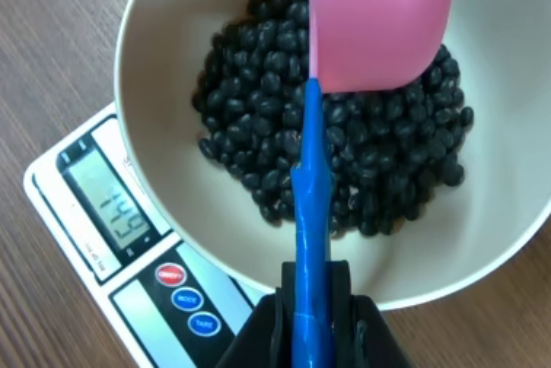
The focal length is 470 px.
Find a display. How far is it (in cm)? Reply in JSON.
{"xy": [124, 221], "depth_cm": 23.5}
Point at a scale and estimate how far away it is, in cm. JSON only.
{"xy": [175, 305], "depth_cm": 22.7}
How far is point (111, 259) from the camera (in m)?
0.232
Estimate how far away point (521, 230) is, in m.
0.160
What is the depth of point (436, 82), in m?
0.218
